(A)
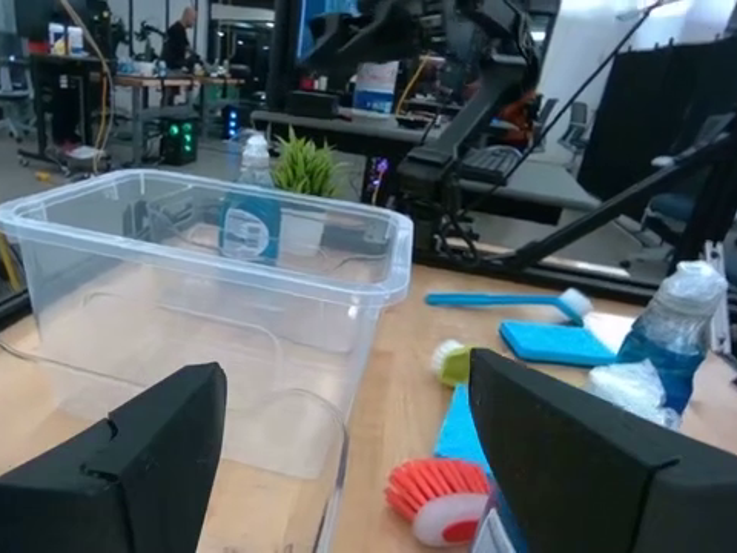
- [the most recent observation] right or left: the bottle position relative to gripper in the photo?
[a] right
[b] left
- a
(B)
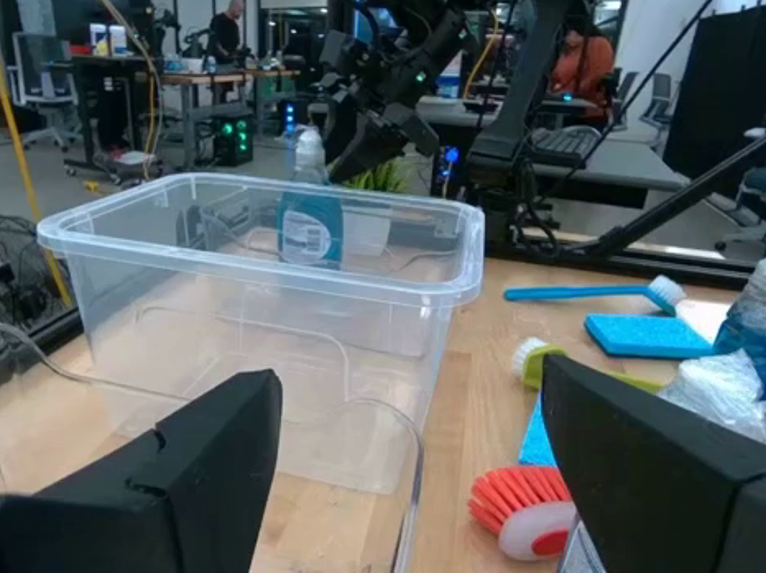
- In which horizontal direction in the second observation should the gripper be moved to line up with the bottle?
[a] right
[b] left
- a
